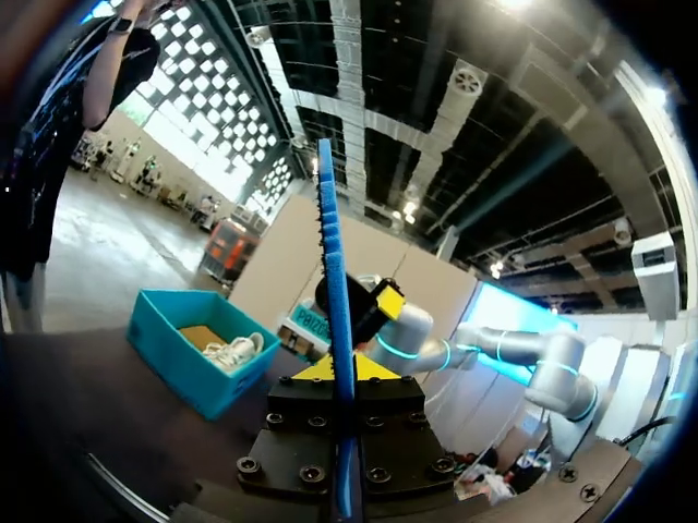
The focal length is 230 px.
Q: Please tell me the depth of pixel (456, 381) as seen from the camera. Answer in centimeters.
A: It's roughly 196 centimetres from the lens.
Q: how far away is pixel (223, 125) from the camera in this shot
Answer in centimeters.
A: 563 centimetres or so.
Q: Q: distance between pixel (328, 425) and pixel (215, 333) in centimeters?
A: Straight line: 81 centimetres.
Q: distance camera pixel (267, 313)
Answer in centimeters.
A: I'd say 254 centimetres.
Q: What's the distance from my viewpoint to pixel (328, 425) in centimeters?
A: Roughly 7 centimetres.
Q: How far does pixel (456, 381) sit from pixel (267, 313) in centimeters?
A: About 222 centimetres.
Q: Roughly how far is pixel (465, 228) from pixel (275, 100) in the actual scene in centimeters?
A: approx 681 centimetres
